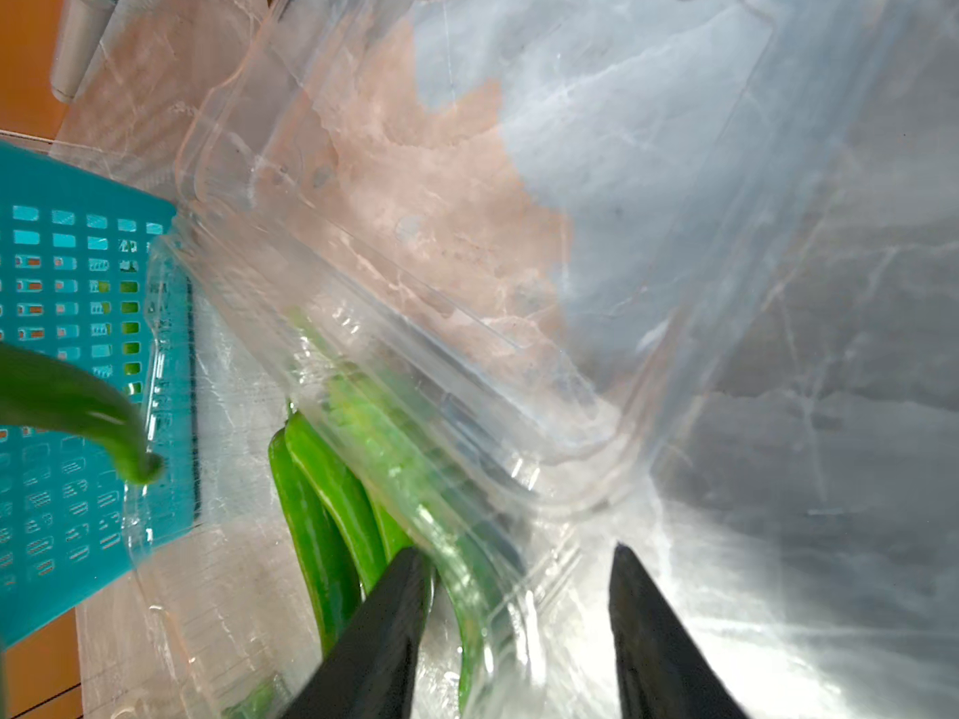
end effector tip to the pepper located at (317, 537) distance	101 mm
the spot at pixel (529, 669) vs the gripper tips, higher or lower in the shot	lower
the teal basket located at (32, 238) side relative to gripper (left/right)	left
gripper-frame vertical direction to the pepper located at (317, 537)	down
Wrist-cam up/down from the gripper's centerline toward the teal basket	up
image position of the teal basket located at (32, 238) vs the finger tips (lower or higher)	higher
